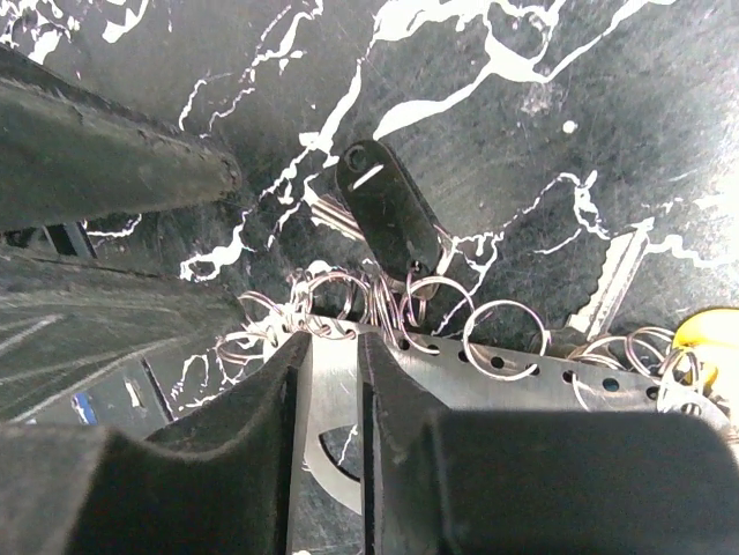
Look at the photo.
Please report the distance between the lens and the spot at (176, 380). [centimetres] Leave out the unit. 23.0
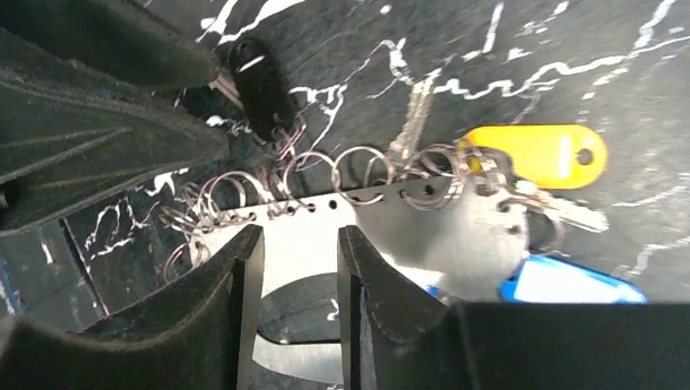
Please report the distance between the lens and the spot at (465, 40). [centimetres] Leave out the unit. 17.9
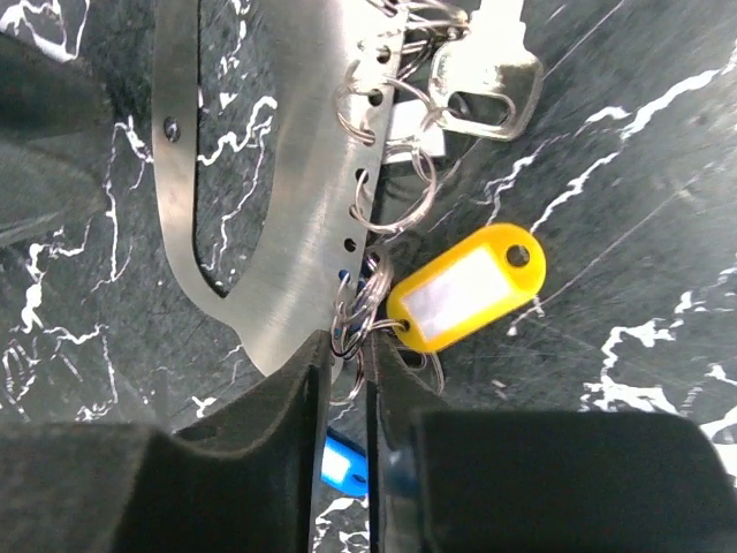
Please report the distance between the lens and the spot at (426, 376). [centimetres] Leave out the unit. 15.2
